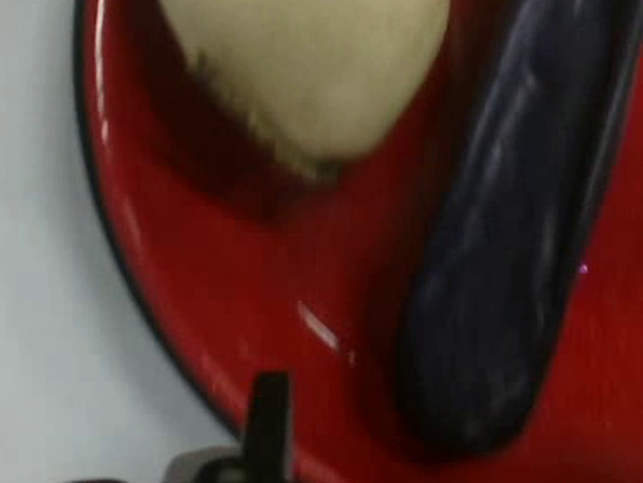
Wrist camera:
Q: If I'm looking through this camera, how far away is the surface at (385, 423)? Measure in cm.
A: Approx. 25.0 centimetres
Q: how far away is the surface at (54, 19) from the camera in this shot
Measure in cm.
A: Approx. 27.5 centimetres
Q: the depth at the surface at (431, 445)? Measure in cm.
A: Approx. 24.6 centimetres
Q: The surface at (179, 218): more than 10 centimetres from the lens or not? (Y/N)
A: Y
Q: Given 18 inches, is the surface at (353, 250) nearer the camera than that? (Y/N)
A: Y
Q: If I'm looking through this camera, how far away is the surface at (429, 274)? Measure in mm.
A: Approx. 245 millimetres
